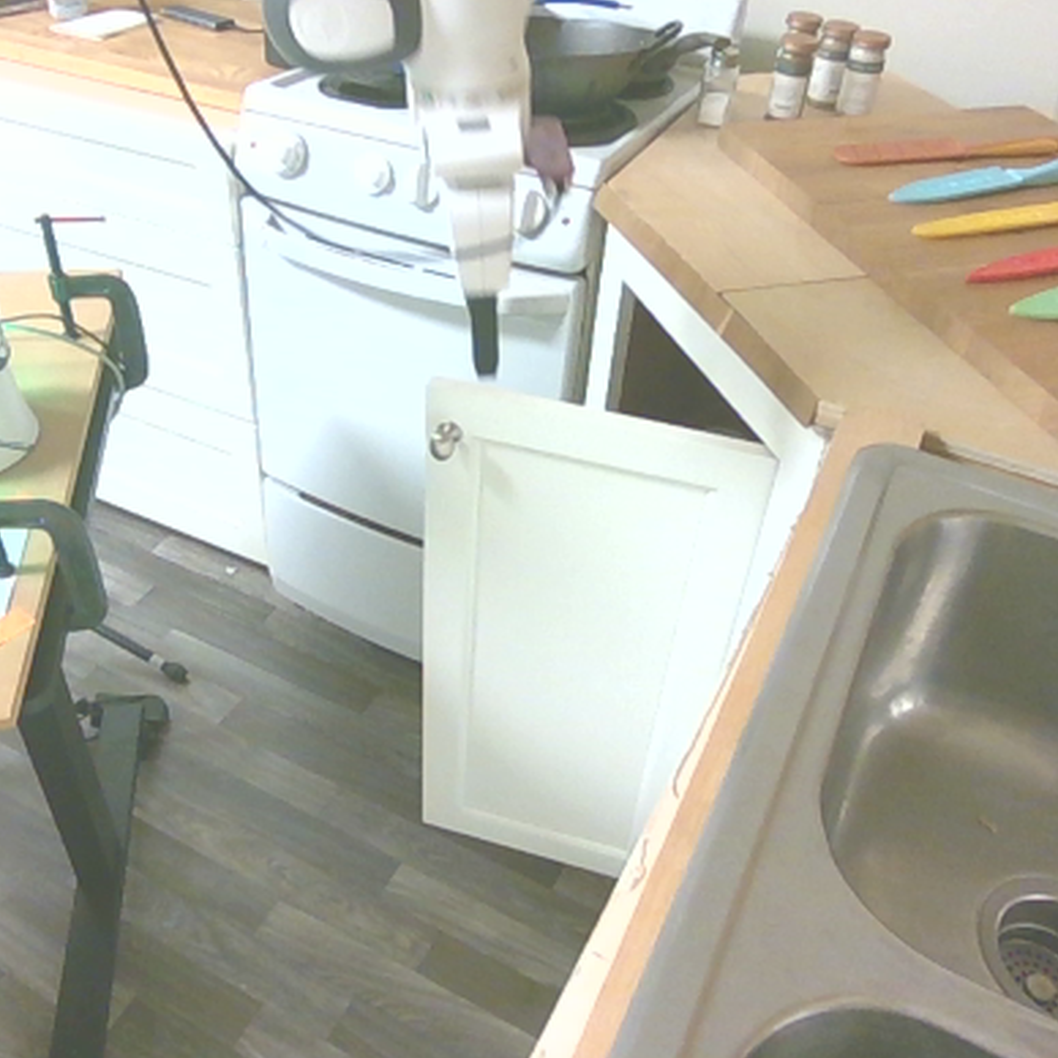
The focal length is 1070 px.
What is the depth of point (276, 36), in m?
0.719
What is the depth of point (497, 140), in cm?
72.4
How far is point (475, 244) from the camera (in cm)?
73.9
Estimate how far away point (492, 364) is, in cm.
86.1
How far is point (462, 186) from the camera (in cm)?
73.2
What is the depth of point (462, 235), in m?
0.736
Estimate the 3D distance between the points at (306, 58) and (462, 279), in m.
0.178
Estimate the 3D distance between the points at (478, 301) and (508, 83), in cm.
15.8
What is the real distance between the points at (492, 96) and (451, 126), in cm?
3.4
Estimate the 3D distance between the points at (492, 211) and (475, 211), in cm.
1.1
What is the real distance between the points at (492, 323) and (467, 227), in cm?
11.0
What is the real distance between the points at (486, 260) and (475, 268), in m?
0.010
